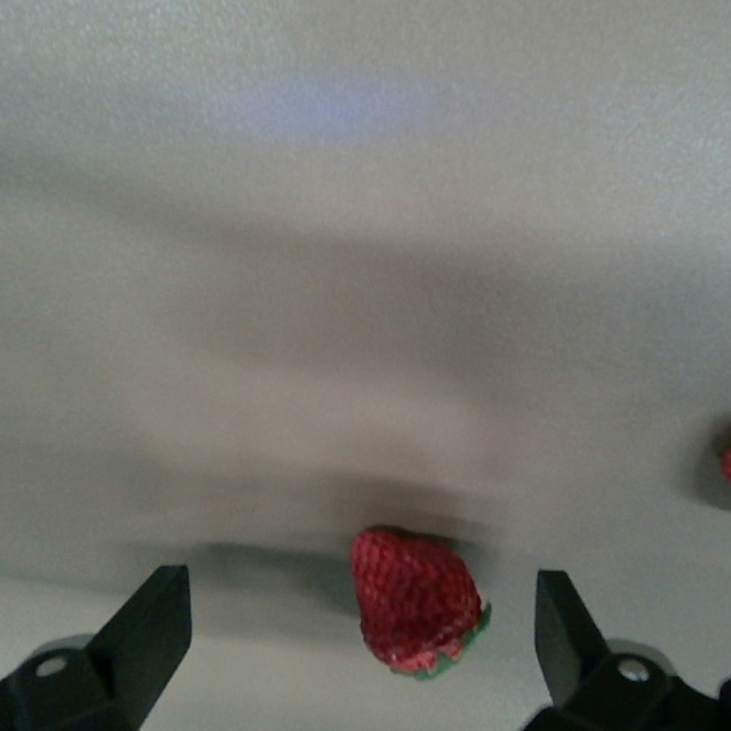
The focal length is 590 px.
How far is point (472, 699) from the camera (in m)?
0.179
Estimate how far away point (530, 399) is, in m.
0.147
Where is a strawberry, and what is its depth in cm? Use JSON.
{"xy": [422, 612], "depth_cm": 14.2}
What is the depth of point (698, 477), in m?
0.158
